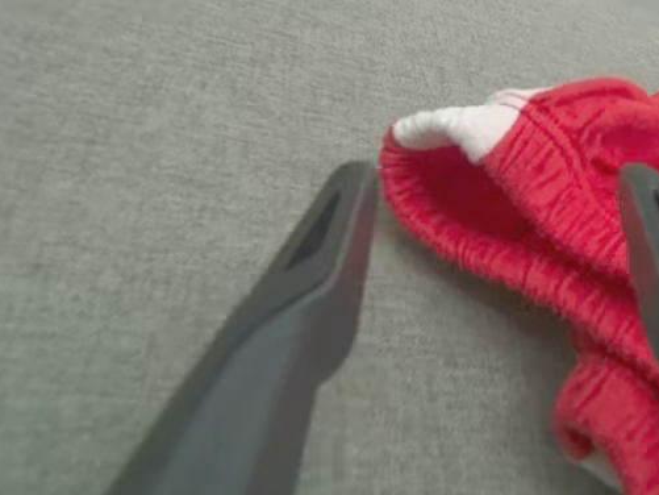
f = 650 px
* **camera depth of the surface at (605, 382):** 12 centimetres
* **sensor-to-surface at (618, 324) distance:** 11 centimetres
* **viewer distance to the surface at (554, 178):** 13 centimetres
* **d(the surface at (554, 178), the surface at (605, 382)):** 4 centimetres
* **dist the surface at (618, 324) to the surface at (170, 173):** 10 centimetres
